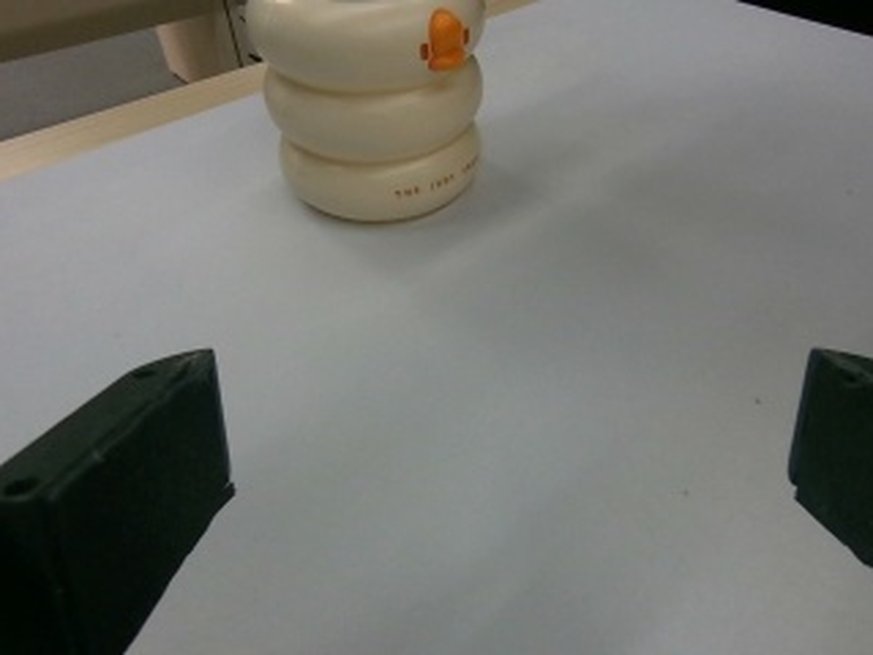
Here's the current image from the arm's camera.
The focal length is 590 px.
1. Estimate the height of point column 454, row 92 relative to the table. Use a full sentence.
Point column 454, row 92 is 6.2 cm above the table.
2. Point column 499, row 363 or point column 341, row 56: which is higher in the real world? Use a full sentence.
Of point column 499, row 363 and point column 341, row 56, point column 341, row 56 is higher.
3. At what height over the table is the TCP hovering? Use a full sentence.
The tool tip's height over the table is 9.2 cm.
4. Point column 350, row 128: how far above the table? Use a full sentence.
Measured up from the table, point column 350, row 128 is at 5.4 cm.
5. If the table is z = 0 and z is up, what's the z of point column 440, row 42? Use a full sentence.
Measured up from the table, point column 440, row 42 is at 8.8 cm.
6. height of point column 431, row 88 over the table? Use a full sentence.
Measured up from the table, point column 431, row 88 is at 6.7 cm.
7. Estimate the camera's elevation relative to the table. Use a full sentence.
The lens's height over the table is 17.9 cm.
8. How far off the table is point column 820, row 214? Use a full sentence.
Relative to the table, the height of point column 820, row 214 is 0.0 cm.
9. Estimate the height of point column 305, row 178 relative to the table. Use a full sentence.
Point column 305, row 178 is 2.5 cm above the table.
